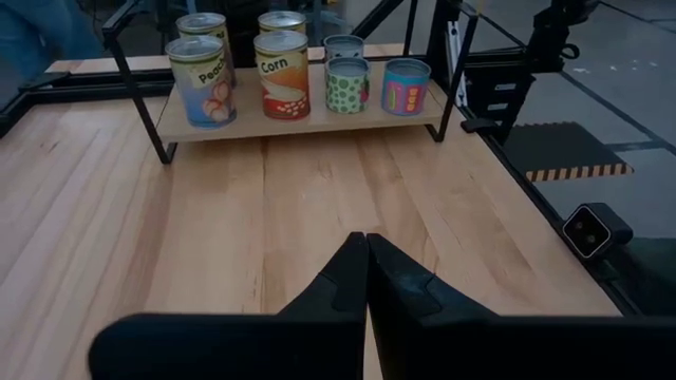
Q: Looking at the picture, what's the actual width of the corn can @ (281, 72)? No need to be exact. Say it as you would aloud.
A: six centimetres
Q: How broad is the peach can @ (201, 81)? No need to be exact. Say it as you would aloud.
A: seven centimetres
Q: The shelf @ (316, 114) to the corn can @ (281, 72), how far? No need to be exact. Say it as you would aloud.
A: nine centimetres
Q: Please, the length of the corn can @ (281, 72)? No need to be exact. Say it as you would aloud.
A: eleven centimetres
